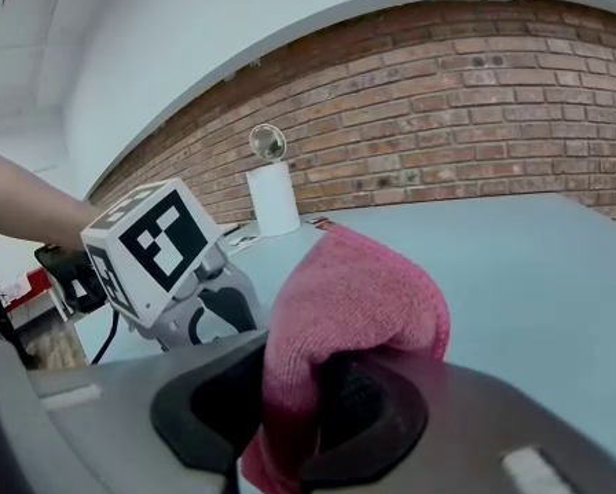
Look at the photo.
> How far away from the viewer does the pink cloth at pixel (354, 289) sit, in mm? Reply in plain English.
From the viewpoint of this photo, the pink cloth at pixel (354, 289) is 84 mm away.
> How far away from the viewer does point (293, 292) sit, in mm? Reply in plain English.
From the viewpoint of this photo, point (293, 292) is 99 mm away.
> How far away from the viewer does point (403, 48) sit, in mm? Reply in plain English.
From the viewpoint of this photo, point (403, 48) is 467 mm away.
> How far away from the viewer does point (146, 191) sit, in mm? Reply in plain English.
From the viewpoint of this photo, point (146, 191) is 120 mm away.
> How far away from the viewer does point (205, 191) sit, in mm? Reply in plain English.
From the viewpoint of this photo, point (205, 191) is 1053 mm away.
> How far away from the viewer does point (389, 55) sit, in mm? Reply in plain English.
From the viewpoint of this photo, point (389, 55) is 494 mm away.
